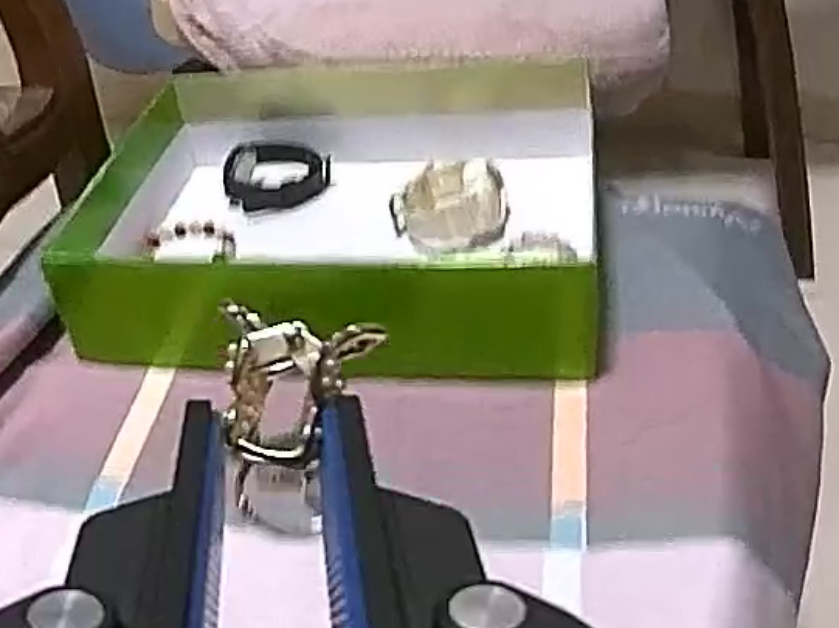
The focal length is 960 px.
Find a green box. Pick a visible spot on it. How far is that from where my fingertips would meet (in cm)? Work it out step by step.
Where the fingertips would meet: at (286, 452), depth ≈ 12.9 cm
Green box: at (459, 318), depth ≈ 42.8 cm
Ahead = object depth − fingertip depth = 42.8 − 12.9 = 29.9 cm
Right of the fingertips ≈ 8.1 cm
Down from the fingertips ≈ 2.3 cm
Straight-line distance = √(ahead² + right² + down²) = √(29.9² + 8.1² + 2.3²) = 31.1 cm
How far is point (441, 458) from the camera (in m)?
0.412
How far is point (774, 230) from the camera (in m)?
0.532
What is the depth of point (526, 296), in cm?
41.4
